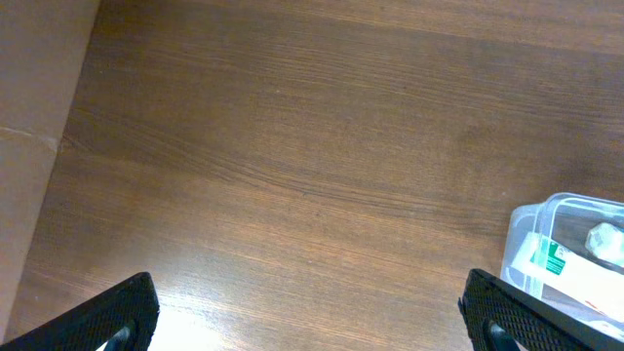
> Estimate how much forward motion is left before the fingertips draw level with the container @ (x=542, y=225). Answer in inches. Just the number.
8.2
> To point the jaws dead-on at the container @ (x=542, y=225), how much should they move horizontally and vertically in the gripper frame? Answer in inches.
9.6 to the right; 4.8 down
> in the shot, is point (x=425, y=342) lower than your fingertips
yes
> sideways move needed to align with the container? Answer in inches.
9.6 to the right
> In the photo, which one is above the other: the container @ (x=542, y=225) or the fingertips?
the container @ (x=542, y=225)
